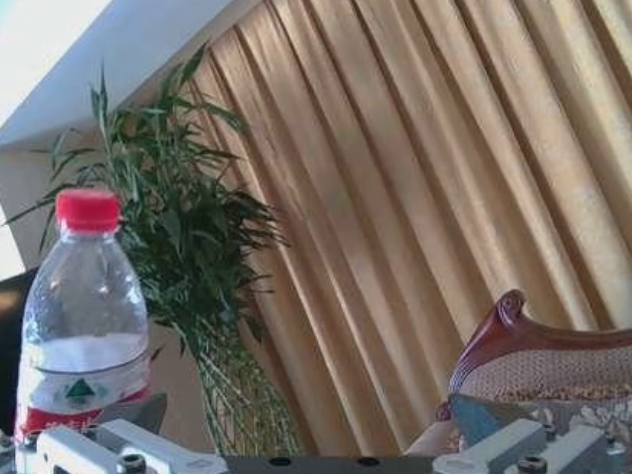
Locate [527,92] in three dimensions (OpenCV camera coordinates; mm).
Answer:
(711, -487, 2090)

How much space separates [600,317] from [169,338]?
6.334 feet

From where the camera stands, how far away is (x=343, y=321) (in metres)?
2.64

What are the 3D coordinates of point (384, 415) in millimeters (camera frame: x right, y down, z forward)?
(296, 773, 2577)

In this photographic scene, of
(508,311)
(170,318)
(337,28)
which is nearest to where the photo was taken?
(508,311)

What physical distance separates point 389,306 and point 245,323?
24.56 inches

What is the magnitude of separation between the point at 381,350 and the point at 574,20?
1.41 m

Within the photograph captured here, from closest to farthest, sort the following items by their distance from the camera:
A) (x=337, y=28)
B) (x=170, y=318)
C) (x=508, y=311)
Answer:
(x=508, y=311) < (x=170, y=318) < (x=337, y=28)

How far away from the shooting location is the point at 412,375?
251.1 centimetres

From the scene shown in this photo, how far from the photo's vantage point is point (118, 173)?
2190 millimetres

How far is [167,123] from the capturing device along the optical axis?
7.253 ft

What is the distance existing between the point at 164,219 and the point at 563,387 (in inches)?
49.85

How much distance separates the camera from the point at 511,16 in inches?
82.12

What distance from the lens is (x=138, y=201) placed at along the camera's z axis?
2034 millimetres

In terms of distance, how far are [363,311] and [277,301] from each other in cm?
44.9

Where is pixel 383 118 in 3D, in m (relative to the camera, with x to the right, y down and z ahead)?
(0.262, -0.464, 2.401)

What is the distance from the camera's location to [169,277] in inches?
81.42

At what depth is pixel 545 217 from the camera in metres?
2.12

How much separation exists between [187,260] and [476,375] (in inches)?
39.89

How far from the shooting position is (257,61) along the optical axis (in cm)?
267.6

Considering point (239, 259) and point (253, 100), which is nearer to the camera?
point (239, 259)

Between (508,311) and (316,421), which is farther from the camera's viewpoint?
(316,421)
